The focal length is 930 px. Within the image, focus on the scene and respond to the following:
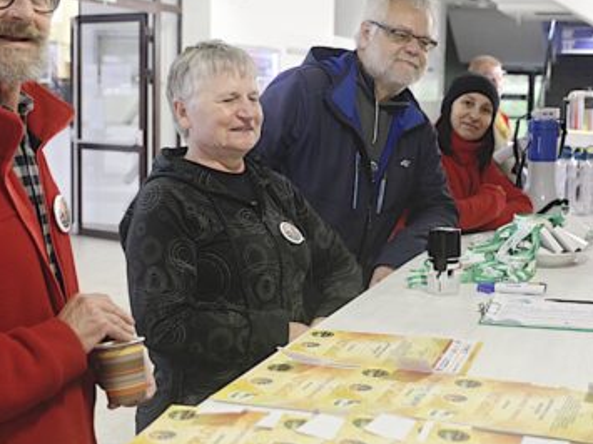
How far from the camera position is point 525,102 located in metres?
20.3

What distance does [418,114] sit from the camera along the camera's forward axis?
9.56 ft

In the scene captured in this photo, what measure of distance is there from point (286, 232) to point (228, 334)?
0.33m

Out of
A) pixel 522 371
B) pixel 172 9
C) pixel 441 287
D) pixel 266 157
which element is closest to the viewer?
pixel 522 371

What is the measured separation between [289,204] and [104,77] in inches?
284

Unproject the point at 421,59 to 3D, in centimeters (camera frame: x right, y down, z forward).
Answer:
(38, -49, 277)

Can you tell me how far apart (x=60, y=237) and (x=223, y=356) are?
0.43 metres

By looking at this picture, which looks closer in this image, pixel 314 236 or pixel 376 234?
pixel 314 236

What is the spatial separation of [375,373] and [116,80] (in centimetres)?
784

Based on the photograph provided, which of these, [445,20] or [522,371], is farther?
[445,20]

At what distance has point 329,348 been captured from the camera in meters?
1.73

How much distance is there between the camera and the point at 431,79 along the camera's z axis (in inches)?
734

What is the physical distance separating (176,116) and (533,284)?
985 mm

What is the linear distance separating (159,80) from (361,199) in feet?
20.8

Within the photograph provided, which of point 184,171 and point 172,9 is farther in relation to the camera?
point 172,9

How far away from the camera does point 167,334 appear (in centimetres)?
190

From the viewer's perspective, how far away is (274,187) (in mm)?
2219

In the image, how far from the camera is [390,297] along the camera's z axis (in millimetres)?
2230

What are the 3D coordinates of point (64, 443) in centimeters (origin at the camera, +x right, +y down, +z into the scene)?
(-38, 36, 156)

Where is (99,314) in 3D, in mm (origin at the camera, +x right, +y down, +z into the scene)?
(-317, 150, 1541)

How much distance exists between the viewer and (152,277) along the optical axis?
75.7 inches

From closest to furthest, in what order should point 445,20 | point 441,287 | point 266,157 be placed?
1. point 441,287
2. point 266,157
3. point 445,20

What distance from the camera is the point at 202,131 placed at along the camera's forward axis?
2.09m
